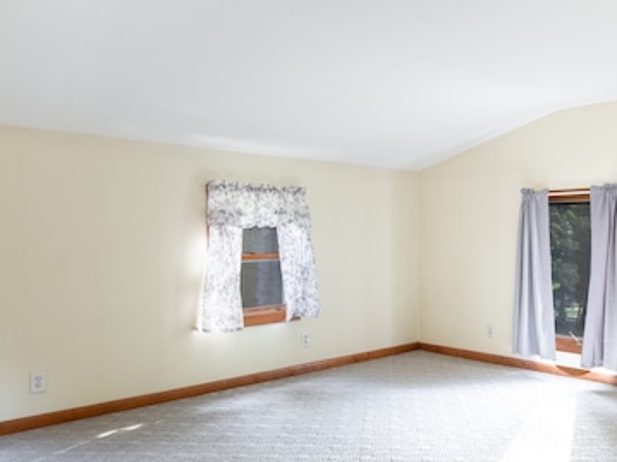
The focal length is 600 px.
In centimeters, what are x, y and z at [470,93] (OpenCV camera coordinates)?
(118, -101, 427)

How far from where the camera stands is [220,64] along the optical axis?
3454 mm

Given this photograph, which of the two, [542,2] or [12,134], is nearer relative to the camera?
[542,2]

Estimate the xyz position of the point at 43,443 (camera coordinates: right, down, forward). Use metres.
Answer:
(-1.55, 1.27, 3.87)

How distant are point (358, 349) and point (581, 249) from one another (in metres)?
2.37

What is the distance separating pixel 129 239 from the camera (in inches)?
181

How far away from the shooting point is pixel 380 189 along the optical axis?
6.13 meters

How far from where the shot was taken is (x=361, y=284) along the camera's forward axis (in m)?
6.00

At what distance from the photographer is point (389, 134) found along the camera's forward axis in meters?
5.03

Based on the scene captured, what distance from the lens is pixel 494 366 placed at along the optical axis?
18.2 feet

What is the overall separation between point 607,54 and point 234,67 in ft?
7.41

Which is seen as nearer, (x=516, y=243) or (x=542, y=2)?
(x=542, y=2)

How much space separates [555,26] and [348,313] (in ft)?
11.6

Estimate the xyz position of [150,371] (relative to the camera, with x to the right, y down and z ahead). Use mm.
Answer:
(-1139, 1044, 4677)

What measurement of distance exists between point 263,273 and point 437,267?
1926 mm

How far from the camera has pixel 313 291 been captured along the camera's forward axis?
5449 millimetres

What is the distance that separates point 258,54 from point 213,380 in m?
2.74

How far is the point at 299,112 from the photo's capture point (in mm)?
4295

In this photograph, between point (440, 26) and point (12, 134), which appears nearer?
point (440, 26)

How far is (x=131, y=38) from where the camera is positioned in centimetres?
311

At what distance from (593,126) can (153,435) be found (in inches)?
162

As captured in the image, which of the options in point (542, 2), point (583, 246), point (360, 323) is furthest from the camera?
point (360, 323)

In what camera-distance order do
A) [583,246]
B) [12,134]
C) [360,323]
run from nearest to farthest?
[12,134] < [583,246] < [360,323]
